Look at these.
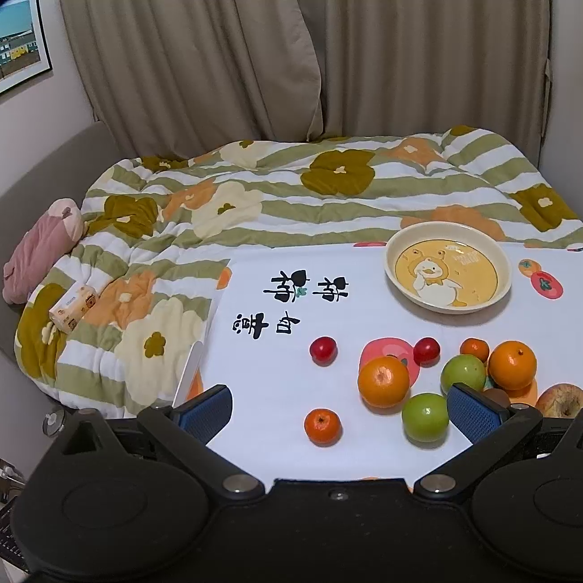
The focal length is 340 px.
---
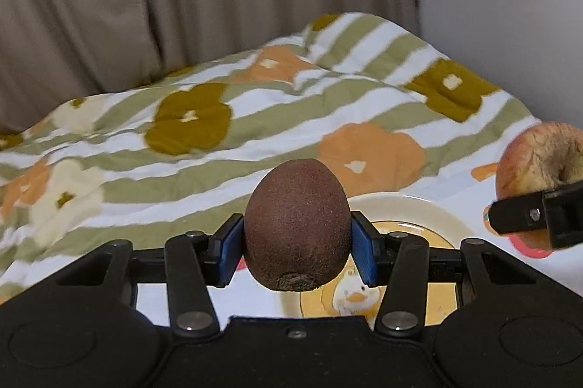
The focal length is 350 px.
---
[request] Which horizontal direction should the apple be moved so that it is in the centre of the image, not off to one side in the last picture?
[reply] left
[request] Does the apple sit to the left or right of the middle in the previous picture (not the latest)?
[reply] right
